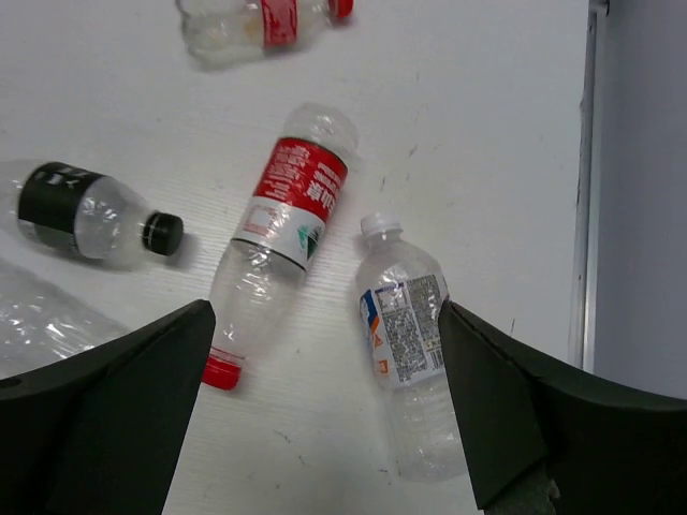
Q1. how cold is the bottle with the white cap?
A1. Can't tell its temperature from a photo.

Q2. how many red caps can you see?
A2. There are two red caps in view.

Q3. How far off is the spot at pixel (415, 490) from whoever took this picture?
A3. 33.1 cm

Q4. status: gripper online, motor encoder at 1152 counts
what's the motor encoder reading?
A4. The motor encoder reads 1152 counts.

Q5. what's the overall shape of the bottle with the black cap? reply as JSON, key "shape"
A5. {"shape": "cylindrical"}

